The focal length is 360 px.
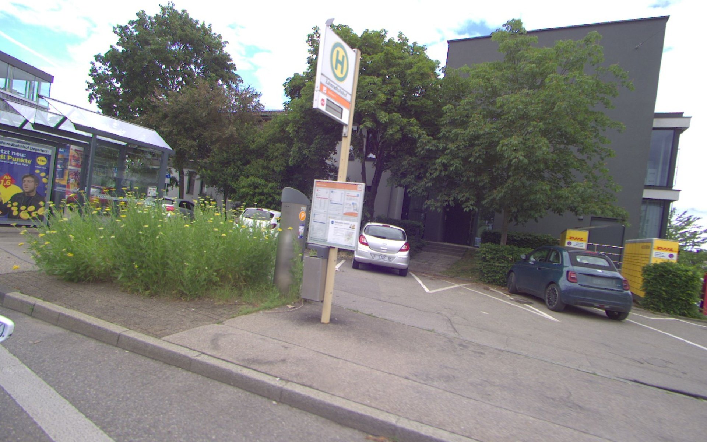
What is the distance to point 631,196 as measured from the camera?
53.1 ft

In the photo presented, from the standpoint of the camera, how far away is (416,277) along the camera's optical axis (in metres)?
11.2

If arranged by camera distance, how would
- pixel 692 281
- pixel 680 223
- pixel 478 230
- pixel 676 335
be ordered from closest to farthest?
1. pixel 676 335
2. pixel 692 281
3. pixel 478 230
4. pixel 680 223

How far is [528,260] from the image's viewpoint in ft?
34.0

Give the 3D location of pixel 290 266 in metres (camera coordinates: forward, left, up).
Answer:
(5.76, 1.02, -0.54)

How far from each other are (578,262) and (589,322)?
1.41 m

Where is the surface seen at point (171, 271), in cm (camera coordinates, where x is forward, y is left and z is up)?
(518, 261, -56)

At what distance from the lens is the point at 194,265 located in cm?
522

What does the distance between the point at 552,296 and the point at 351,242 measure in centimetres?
644

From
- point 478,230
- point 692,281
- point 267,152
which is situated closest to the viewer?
point 692,281

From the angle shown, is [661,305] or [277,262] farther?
[661,305]

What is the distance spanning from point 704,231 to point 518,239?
24.5 m

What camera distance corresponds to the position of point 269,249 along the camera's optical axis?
592cm

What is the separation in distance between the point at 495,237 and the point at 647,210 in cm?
900

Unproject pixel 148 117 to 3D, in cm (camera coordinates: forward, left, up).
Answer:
(1892, 1076, 567)

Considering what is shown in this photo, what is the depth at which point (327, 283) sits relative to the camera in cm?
484

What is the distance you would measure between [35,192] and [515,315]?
11.9 meters

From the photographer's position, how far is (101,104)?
20.7 m

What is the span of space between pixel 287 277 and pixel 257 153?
585 inches

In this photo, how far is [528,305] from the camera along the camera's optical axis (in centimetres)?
890

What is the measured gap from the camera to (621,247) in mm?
16347

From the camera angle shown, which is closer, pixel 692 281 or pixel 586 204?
pixel 692 281

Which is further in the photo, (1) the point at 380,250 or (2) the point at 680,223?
(2) the point at 680,223
